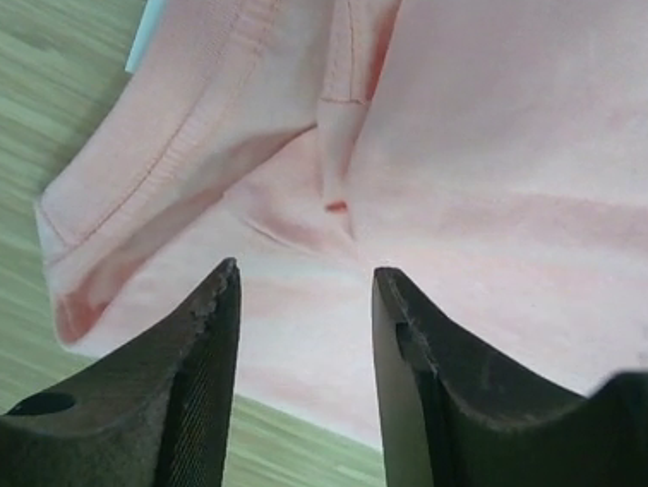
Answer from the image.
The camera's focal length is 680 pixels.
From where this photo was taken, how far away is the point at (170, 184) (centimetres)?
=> It's roughly 20.3 cm from the lens.
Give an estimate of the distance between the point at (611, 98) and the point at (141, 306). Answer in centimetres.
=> I'd say 15.3 cm.
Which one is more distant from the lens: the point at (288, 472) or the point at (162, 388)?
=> The point at (288, 472) is deeper.
